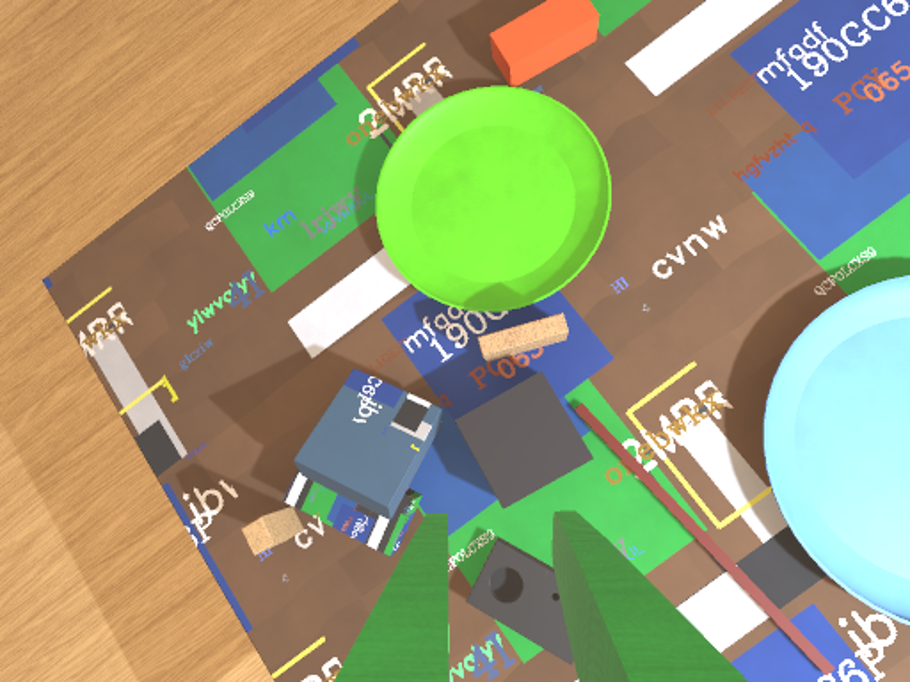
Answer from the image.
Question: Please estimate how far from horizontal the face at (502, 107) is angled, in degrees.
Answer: 25°

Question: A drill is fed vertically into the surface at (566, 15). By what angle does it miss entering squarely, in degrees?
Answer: 0°

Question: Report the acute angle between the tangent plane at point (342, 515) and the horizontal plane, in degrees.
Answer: 0°

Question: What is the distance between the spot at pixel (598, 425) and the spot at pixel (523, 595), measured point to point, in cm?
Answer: 14.5 centimeters

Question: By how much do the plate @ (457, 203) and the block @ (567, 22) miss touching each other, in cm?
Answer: 0.9 centimeters

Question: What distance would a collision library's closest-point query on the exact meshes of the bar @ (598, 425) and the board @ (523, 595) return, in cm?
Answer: 8.4 centimeters

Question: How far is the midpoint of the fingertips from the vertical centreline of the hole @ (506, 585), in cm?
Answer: 10.5 centimeters

